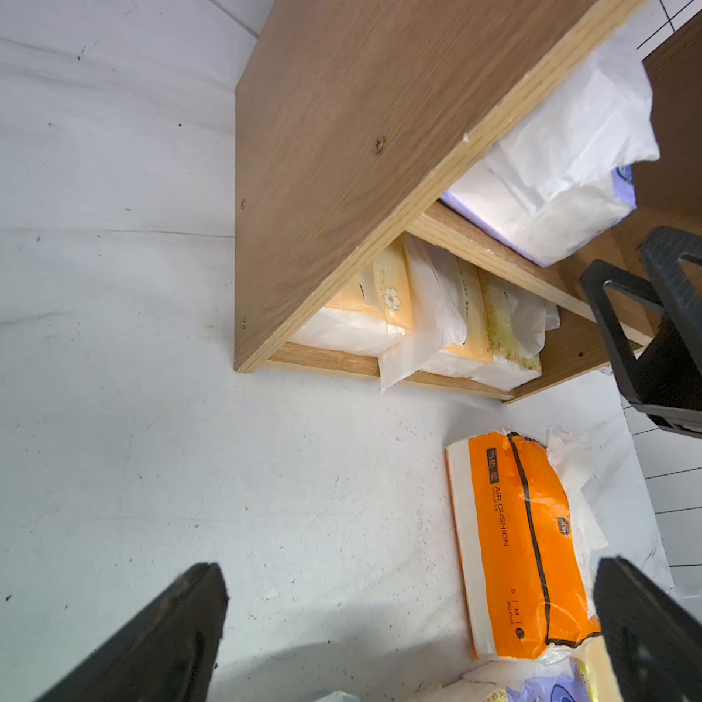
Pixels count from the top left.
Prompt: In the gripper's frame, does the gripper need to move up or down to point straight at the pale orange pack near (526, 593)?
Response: down

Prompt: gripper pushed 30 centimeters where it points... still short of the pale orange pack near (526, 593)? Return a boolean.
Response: false

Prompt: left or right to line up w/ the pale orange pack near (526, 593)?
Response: right

